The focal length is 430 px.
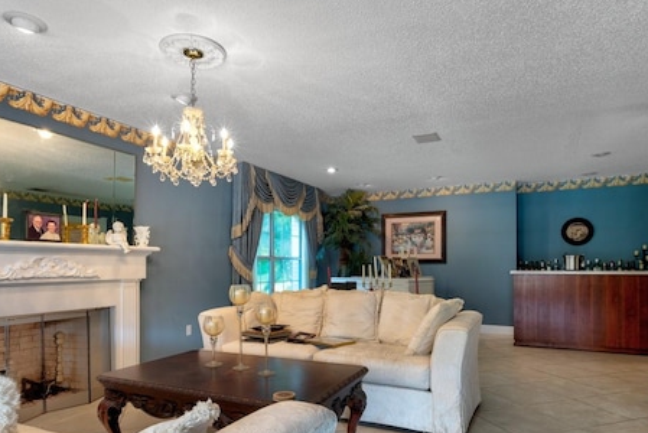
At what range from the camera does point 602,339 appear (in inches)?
214

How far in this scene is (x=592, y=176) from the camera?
6287 mm

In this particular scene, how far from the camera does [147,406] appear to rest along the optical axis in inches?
84.1

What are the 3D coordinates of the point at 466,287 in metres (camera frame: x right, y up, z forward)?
(2.25, -1.14, 6.83)

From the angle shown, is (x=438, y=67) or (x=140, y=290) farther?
(x=140, y=290)

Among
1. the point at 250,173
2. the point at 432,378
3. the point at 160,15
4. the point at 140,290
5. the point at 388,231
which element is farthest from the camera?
the point at 388,231

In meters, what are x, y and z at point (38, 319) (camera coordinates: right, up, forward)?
(-2.17, -0.79, 3.21)

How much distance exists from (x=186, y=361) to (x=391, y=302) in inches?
68.7

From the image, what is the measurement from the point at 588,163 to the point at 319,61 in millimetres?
4272

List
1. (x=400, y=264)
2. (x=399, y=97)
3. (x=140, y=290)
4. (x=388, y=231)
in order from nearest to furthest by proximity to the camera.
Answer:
(x=399, y=97) → (x=140, y=290) → (x=400, y=264) → (x=388, y=231)

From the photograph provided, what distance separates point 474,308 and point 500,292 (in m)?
0.46

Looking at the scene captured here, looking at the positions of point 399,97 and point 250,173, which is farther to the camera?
point 250,173

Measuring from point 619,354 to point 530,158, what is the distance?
267 cm

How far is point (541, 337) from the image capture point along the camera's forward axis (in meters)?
5.73

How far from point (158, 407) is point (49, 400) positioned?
1673 mm

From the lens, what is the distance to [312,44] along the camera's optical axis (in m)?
2.50

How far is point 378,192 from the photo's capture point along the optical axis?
7.48 m

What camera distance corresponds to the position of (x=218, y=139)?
13.9 ft

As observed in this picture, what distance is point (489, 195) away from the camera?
6.75 m

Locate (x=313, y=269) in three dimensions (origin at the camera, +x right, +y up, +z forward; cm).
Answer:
(-17, -86, 697)

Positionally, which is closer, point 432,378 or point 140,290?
point 432,378

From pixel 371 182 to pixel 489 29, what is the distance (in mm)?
4327

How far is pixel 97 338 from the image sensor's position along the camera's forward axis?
3.59m
